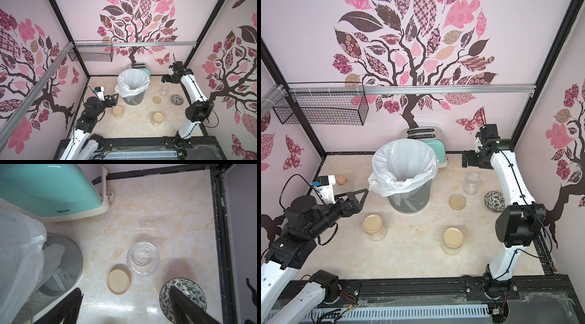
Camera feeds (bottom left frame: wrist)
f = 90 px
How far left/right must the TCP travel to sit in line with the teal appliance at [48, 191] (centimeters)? Best guess: 18.7cm to the left.
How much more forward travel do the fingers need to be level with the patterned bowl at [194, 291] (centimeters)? Around 11.2cm forward.
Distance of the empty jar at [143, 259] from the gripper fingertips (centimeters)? 23.5cm.
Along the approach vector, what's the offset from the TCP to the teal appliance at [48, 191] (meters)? Still 0.179m.
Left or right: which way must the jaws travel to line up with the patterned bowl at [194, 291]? Easy: right.
